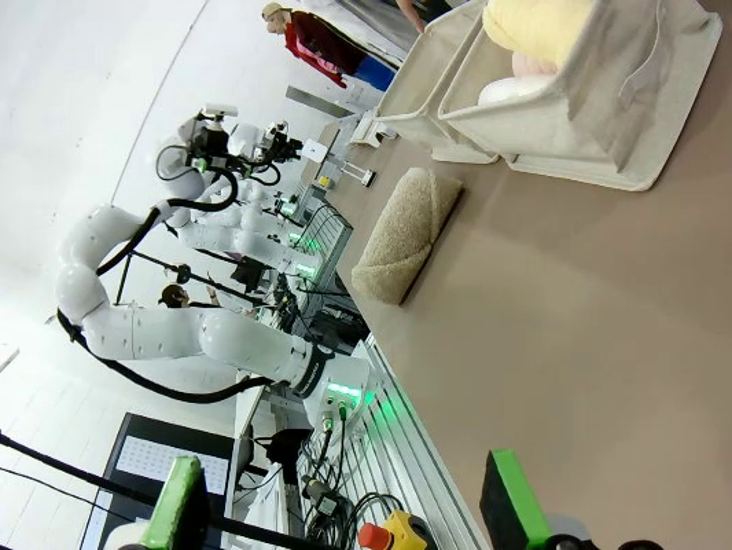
The beige towel at (419, 206) width?
Answer:
0.087 meters.
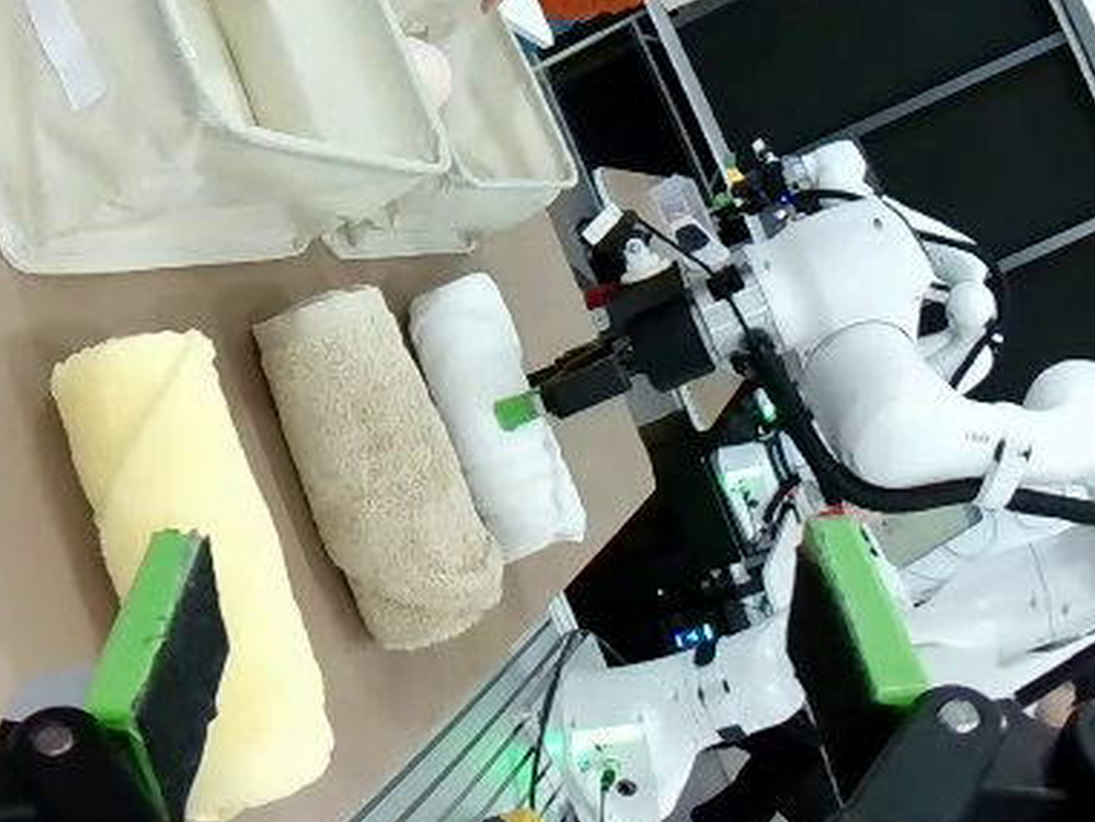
The beige terry-cloth towel at (403, 533) width?
Answer:
0.087 meters.
